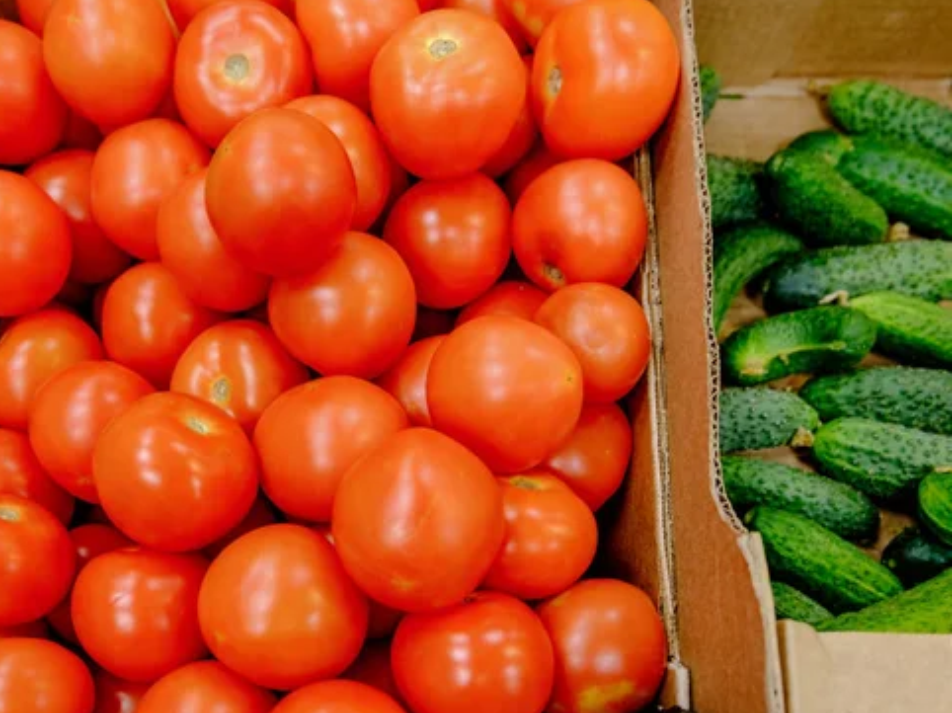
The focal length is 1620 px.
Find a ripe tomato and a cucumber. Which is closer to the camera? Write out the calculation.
Ripe tomato: pixel (417, 520), depth ≈ 66.1 cm
Cucumber: pixel (796, 344), depth ≈ 87.5 cm
Comparison: 66.1 < 87.5
Closer: ripe tomato
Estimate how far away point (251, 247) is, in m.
0.704
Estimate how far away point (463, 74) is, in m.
0.728
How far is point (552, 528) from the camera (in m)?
0.718
